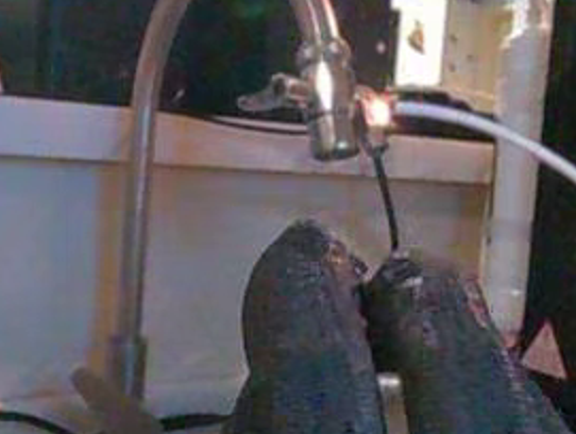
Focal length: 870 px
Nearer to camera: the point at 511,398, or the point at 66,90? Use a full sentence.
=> Between the point at 66,90 and the point at 511,398, the nearer to the camera turns out to be the point at 511,398.
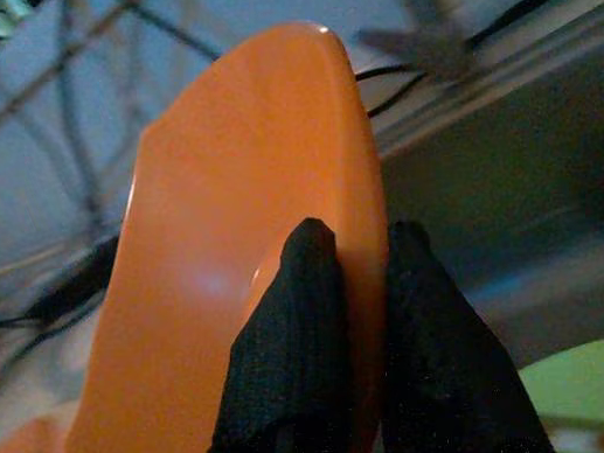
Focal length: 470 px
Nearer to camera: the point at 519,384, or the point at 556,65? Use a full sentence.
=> Between the point at 556,65 and the point at 519,384, the nearer to the camera turns out to be the point at 519,384.
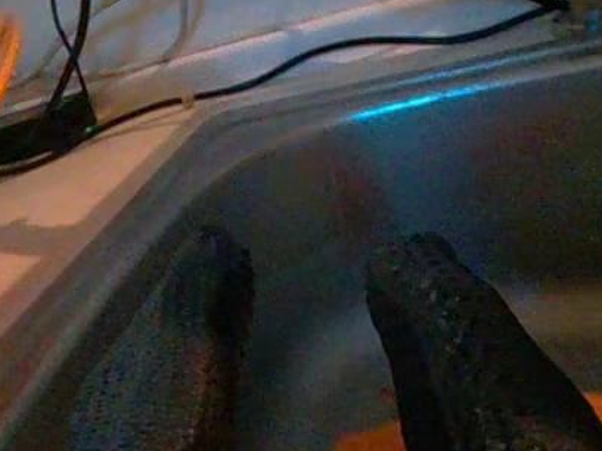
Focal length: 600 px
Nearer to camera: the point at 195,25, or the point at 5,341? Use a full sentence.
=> Between the point at 5,341 and the point at 195,25, the nearer to the camera turns out to be the point at 5,341.
